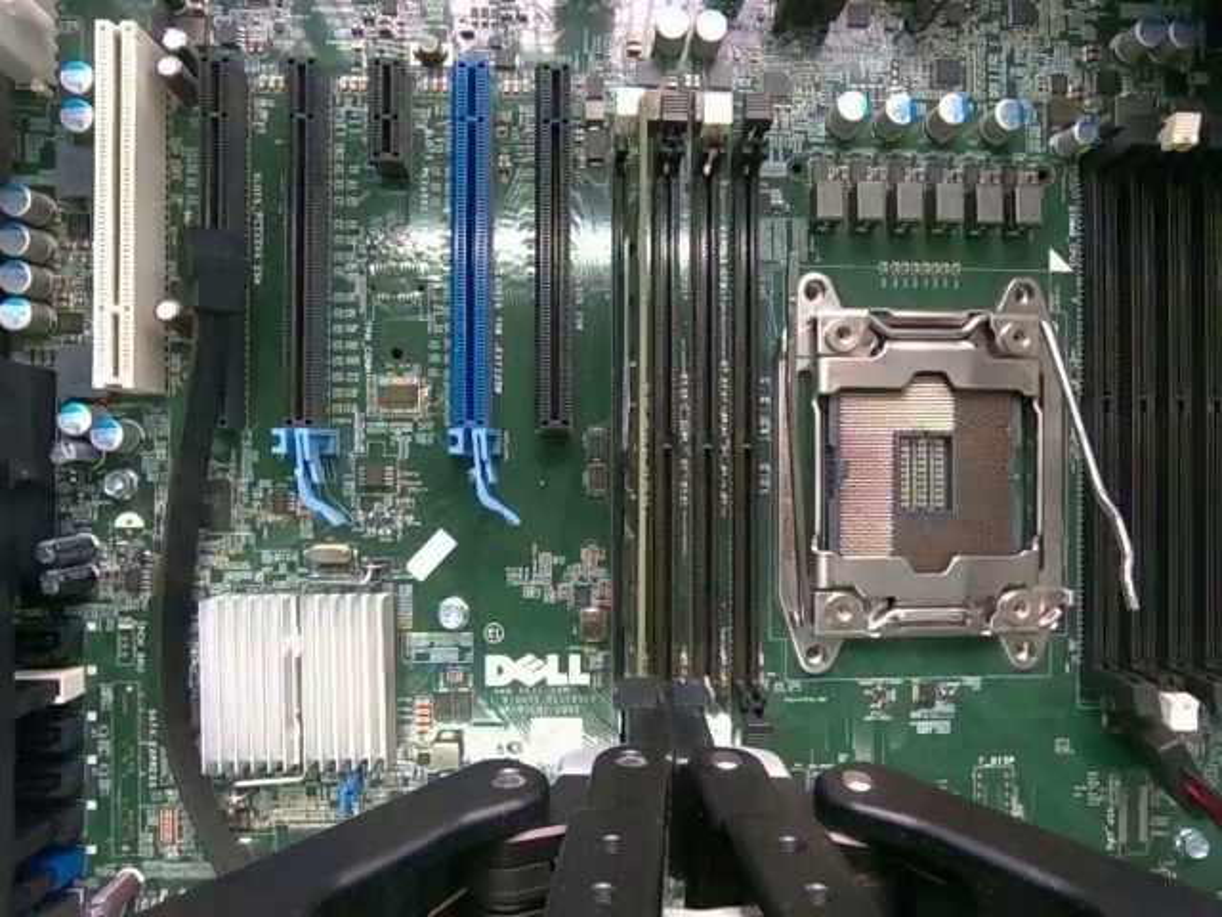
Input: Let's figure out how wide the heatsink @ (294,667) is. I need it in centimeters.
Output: 4.5
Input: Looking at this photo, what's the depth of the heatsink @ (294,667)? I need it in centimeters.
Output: 18.1
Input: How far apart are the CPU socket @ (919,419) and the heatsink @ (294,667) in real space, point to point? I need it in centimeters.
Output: 16.8
